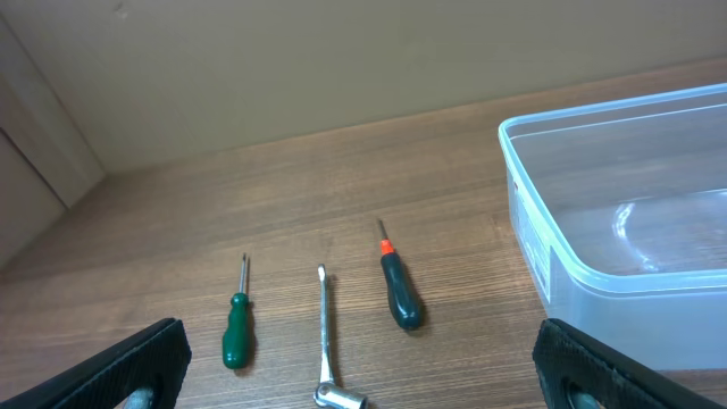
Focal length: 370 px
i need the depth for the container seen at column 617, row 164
313 millimetres
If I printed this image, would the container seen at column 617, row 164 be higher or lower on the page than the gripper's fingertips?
higher
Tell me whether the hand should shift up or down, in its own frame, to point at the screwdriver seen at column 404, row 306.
down
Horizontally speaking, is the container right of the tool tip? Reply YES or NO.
YES
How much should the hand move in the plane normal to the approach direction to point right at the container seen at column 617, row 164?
right 217 millimetres, down 34 millimetres
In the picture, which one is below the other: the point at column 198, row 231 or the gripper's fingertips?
the gripper's fingertips
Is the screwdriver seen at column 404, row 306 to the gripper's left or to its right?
right
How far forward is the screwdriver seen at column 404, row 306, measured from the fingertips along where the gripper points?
145 millimetres
